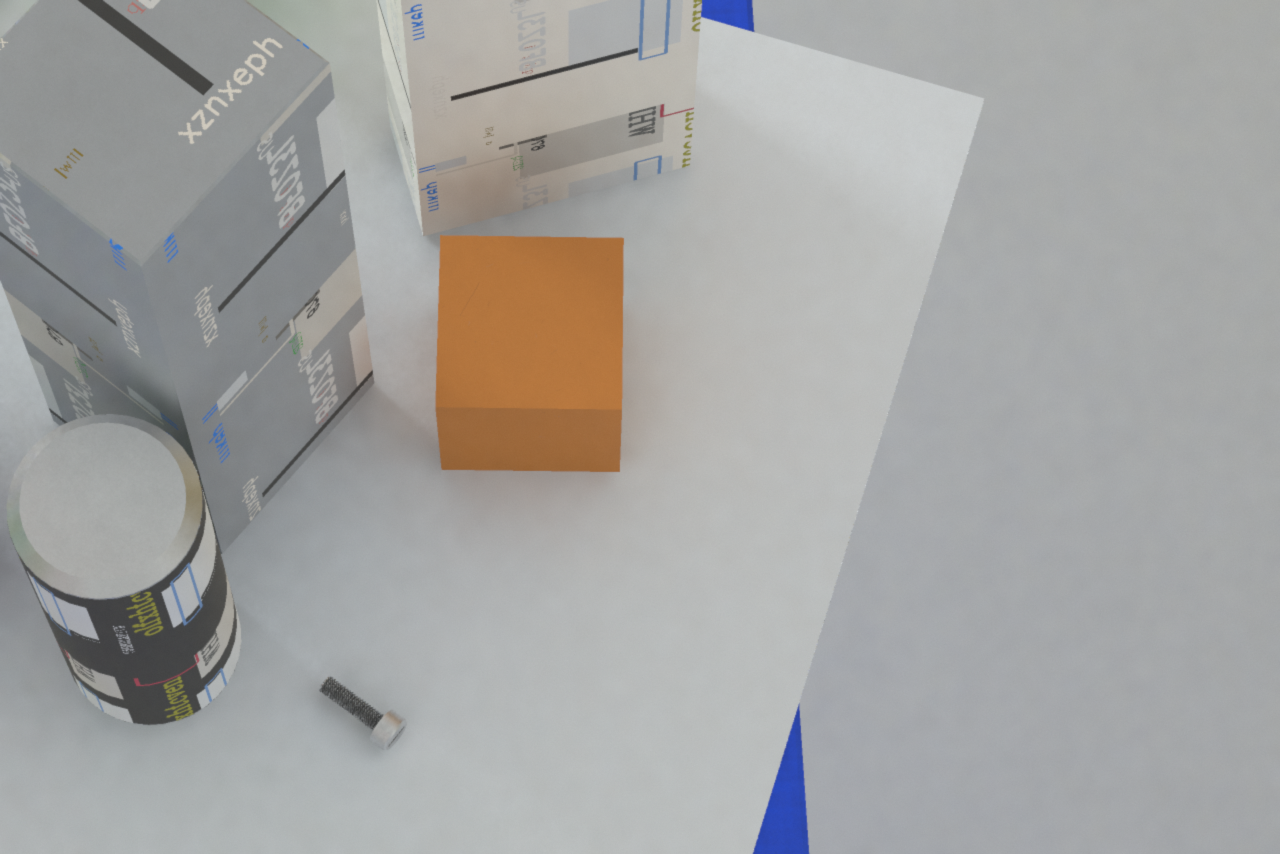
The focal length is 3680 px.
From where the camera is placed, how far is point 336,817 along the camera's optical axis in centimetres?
110.3

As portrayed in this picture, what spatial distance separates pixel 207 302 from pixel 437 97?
0.437 feet

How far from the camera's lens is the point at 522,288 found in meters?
1.103

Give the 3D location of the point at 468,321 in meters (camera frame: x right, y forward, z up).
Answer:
(-0.051, 1.099, 0.032)

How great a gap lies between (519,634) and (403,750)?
50 millimetres

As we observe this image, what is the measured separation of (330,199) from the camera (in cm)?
100.4

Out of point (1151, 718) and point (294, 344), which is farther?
point (1151, 718)

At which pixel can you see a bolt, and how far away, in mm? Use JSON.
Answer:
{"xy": [366, 714], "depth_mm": 1106}

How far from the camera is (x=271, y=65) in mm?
935

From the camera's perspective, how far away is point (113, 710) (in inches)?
43.26

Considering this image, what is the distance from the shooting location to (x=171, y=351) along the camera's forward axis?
3.197 ft

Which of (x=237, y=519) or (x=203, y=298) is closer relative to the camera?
(x=203, y=298)

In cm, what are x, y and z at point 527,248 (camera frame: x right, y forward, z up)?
(-3.4, 110.8, 5.4)

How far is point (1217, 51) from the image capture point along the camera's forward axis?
202.3 centimetres

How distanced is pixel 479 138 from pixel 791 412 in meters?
0.132

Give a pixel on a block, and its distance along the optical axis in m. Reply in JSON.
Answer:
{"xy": [530, 353], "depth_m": 1.096}

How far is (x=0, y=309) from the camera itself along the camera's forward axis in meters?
1.158

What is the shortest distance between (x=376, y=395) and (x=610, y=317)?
91 mm
